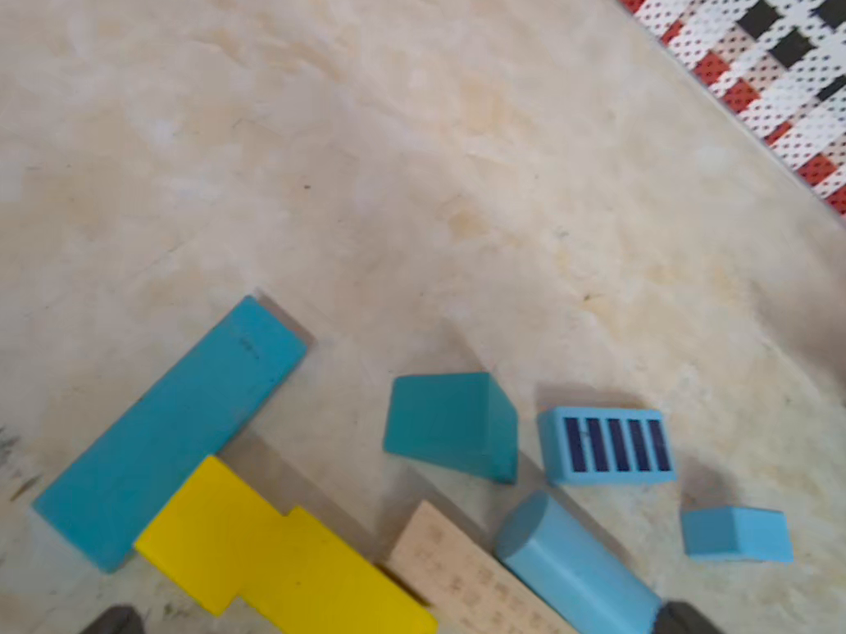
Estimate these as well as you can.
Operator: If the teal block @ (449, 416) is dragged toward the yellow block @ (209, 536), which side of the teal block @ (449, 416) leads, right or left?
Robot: left
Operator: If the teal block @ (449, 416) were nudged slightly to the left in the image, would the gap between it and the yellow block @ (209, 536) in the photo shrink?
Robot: yes
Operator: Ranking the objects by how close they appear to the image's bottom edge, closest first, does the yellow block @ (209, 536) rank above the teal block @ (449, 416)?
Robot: yes
